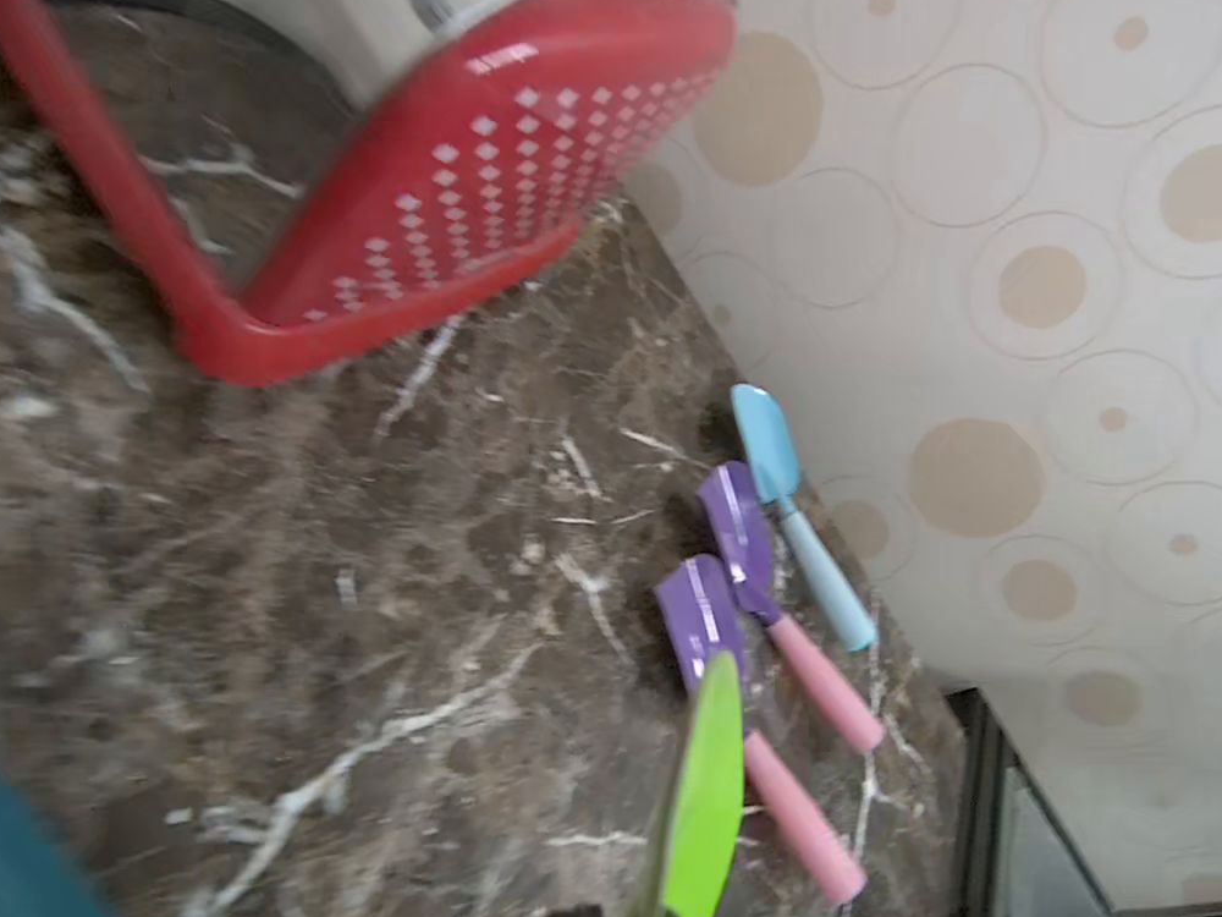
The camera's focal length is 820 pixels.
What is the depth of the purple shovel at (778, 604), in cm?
52.5
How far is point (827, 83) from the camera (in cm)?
61.8
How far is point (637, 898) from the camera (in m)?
0.092
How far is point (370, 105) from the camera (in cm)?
24.9
